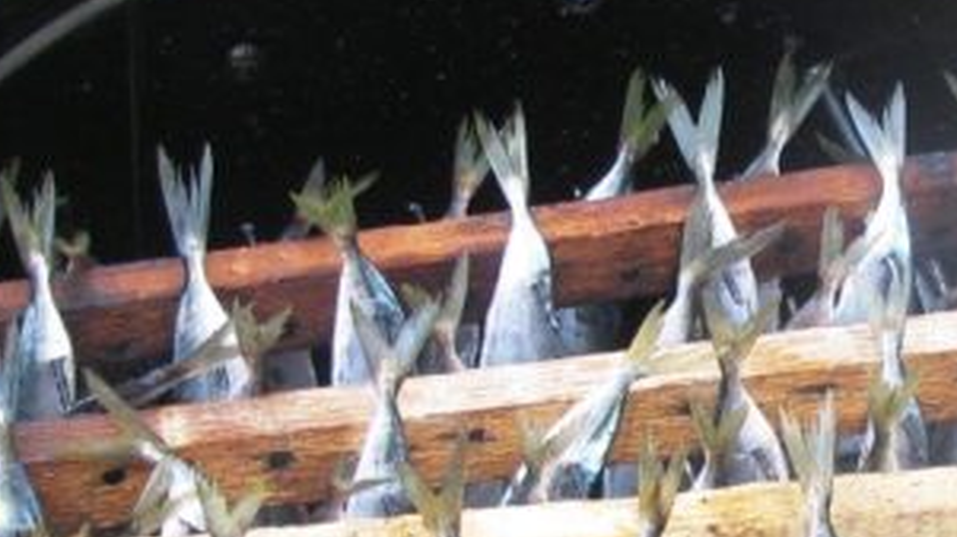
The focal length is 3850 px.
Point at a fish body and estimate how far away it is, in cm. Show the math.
Position in the image: (519, 262)
Endpoints: (513, 112), (526, 360)
Span in the image = sqrt((526 - 513)^2 + (360 - 112)^2) = 248 px
Physical span: about 8.2 cm
Distance from the camera = focal length * physical span / span in the image = 3850 * 8.2 / 248 = 127.3 cm
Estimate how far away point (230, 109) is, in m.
1.322
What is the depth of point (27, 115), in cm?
124.1
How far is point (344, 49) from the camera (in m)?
1.327
